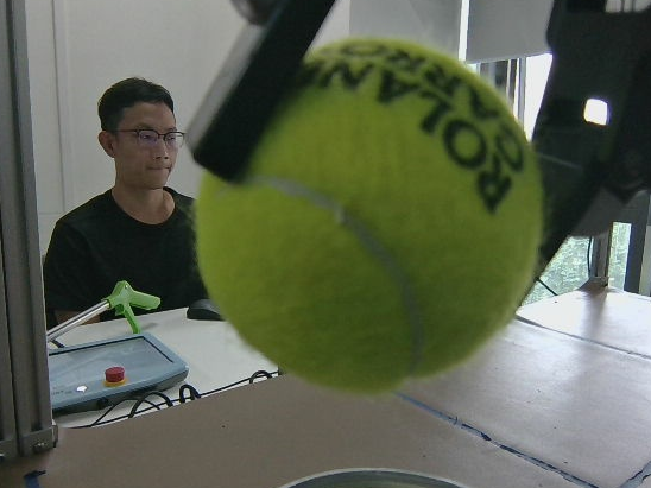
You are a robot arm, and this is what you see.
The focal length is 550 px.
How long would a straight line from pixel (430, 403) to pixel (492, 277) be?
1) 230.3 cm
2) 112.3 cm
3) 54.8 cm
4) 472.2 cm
3)
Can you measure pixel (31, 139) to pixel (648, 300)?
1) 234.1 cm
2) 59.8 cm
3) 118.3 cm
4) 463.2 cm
3)
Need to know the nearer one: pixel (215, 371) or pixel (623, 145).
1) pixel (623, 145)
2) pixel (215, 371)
1)
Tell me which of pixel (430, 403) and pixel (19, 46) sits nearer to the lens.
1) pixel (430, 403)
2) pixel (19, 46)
2)
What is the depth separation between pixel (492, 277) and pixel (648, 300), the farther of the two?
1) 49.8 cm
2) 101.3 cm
2)
